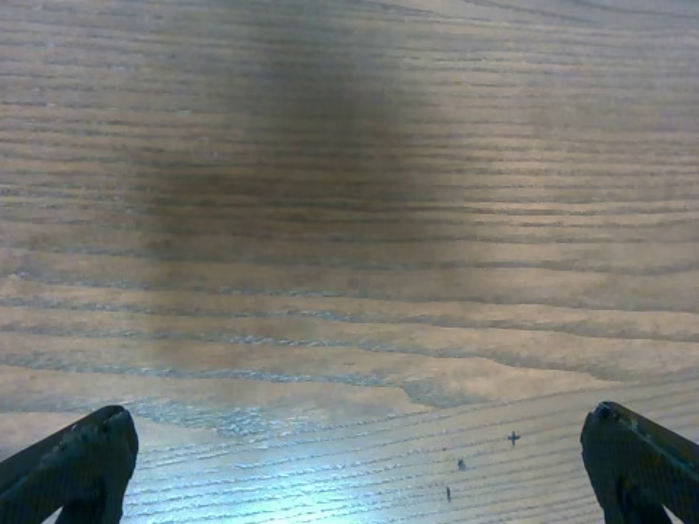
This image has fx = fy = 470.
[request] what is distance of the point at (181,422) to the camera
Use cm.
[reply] It's 18.6 centimeters away.
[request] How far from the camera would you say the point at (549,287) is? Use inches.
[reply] Looks like 8.9 inches.
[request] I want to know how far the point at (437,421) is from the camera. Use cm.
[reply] It's 20.5 centimeters away.
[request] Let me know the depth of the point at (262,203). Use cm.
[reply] Maybe 20.5 centimeters.
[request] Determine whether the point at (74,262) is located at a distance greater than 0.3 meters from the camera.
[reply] No.
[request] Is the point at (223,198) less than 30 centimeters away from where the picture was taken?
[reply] Yes.
